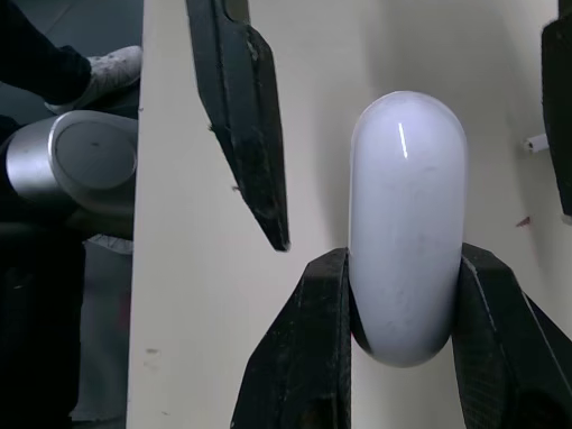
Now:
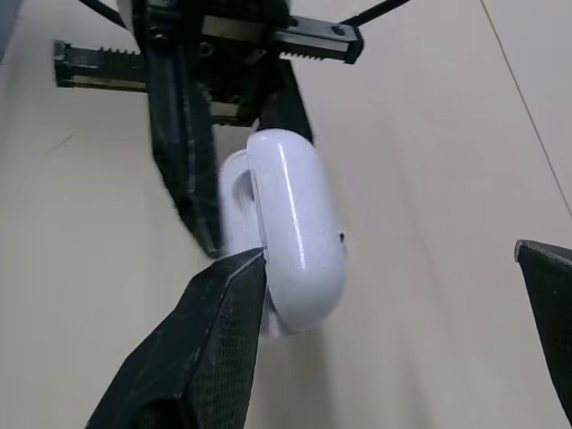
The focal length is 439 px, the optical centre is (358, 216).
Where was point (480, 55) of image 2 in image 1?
out of view
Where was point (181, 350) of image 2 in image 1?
on the gripper
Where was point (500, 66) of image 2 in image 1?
out of view
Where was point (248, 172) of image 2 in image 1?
moved
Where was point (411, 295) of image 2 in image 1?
out of view
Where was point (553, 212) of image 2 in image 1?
out of view
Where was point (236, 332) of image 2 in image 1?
on the gripper
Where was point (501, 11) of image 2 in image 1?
out of view
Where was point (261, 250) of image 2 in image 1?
on the gripper
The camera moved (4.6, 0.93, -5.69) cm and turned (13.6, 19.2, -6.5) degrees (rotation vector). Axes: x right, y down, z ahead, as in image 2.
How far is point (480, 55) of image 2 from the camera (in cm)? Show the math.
Match in image 1: out of view, so can't triangulate
Depth ≈ 40.4 cm
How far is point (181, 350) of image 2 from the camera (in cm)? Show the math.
Match in image 1: it moves with the camera, so can't triangulate
Depth ≈ 6.3 cm
